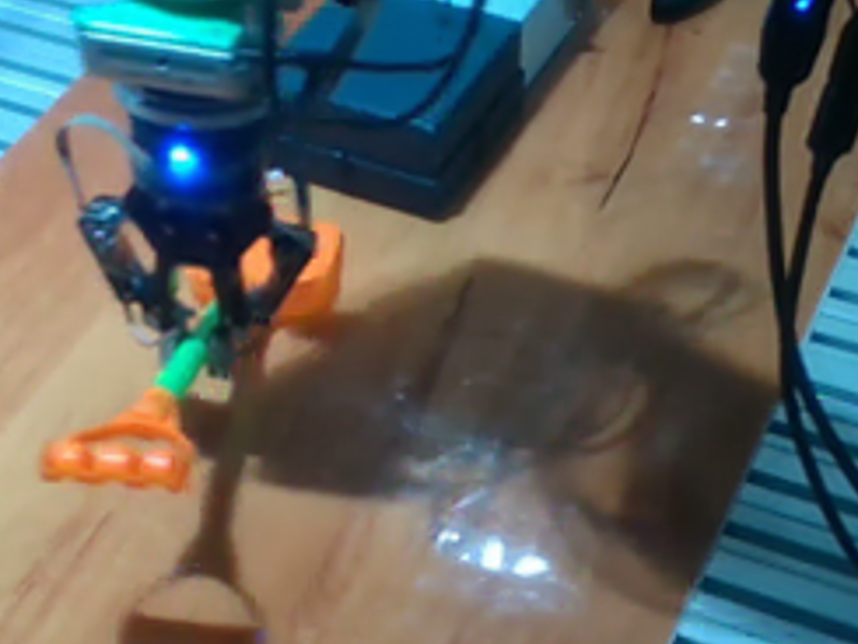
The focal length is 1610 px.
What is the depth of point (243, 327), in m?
0.94
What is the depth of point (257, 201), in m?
0.89
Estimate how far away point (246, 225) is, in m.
0.89
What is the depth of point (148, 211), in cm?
90.1
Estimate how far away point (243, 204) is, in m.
0.89
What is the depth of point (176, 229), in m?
0.89
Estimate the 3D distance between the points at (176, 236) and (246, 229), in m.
0.04
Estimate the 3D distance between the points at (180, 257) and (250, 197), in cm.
6.5
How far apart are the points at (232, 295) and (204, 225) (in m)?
0.04
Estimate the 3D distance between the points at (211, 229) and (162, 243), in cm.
3.1
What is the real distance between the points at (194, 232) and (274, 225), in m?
0.05
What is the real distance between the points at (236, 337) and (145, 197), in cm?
10.0
